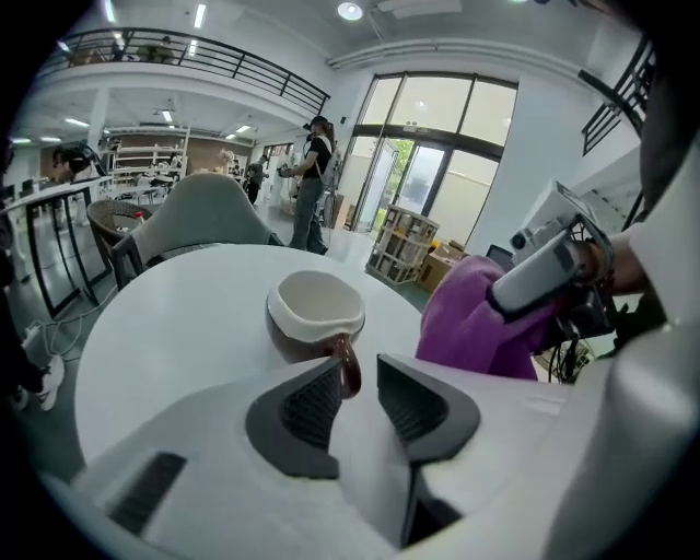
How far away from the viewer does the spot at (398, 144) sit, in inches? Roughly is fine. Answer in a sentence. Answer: The spot at (398, 144) has a depth from the camera of 129 inches.
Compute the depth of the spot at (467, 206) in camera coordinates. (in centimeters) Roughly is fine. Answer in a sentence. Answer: From the viewpoint of this photo, the spot at (467, 206) is 283 centimeters away.
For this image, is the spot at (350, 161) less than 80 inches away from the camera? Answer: no
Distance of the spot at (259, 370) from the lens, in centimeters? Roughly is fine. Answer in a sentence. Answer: Measured from the camera, the spot at (259, 370) is 16 centimeters away.
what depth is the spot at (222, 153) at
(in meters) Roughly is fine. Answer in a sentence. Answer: Looking through the camera, the spot at (222, 153) is about 1.41 meters away.
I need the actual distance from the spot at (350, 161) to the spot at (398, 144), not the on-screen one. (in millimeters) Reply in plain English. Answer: Straight-line distance, the spot at (350, 161) to the spot at (398, 144): 1351 millimeters.
